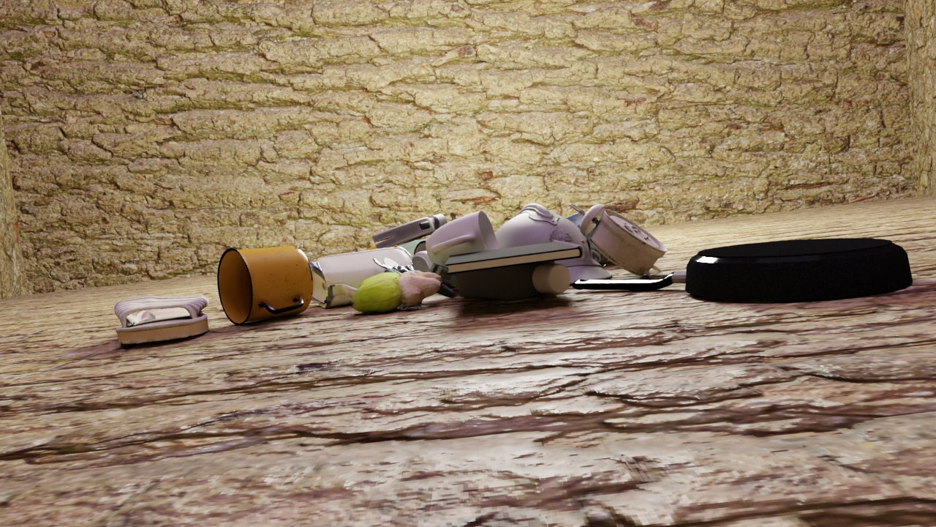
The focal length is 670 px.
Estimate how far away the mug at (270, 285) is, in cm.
90.1
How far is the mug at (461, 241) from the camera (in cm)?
95.0
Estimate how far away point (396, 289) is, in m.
0.847
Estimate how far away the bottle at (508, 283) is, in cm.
86.3
